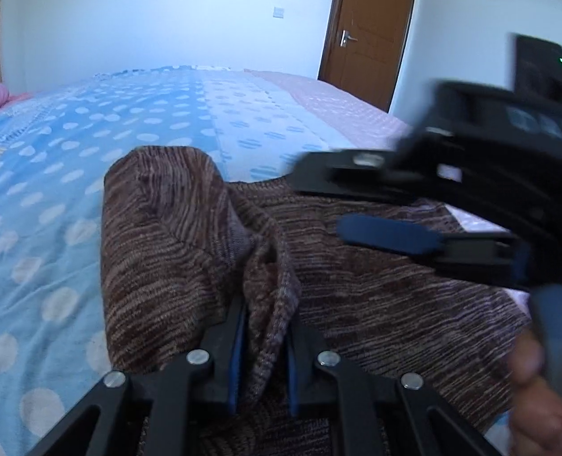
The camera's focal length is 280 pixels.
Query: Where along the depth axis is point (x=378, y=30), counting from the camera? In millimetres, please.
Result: 1908
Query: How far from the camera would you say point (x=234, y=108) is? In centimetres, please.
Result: 47.9
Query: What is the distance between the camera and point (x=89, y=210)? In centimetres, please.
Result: 20.1
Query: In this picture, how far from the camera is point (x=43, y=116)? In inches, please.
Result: 15.7
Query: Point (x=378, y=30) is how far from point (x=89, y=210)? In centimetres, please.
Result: 271.2
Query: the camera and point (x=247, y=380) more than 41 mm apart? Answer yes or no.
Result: yes
